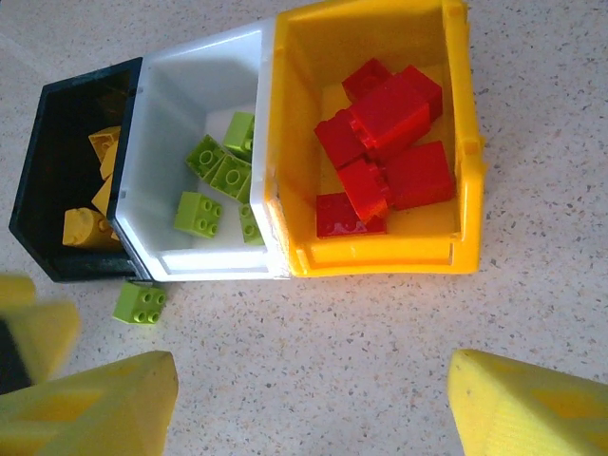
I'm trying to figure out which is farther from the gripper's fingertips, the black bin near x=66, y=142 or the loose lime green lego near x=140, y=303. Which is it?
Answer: the black bin
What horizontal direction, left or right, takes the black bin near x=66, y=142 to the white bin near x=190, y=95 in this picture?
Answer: right
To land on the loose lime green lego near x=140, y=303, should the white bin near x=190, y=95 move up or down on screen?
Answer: down
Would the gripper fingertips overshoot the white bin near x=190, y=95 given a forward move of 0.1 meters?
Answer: no
